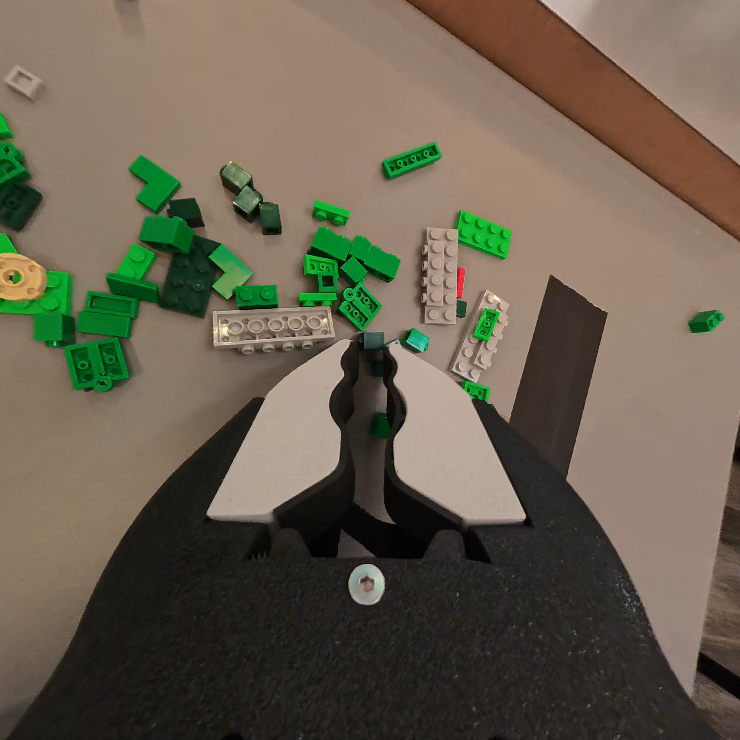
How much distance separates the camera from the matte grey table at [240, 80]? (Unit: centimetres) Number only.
13.6

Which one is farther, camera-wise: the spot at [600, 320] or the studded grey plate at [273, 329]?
spot at [600, 320]

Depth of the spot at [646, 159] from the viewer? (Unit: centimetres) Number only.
19.6

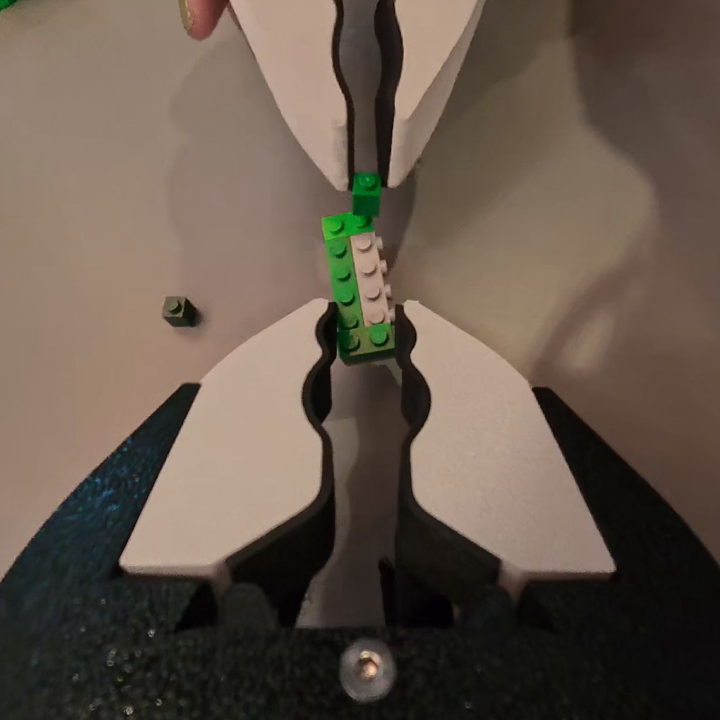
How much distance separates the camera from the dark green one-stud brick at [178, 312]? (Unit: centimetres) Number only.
16.8

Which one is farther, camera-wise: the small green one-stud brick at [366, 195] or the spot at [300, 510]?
small green one-stud brick at [366, 195]

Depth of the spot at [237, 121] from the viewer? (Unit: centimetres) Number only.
20.5

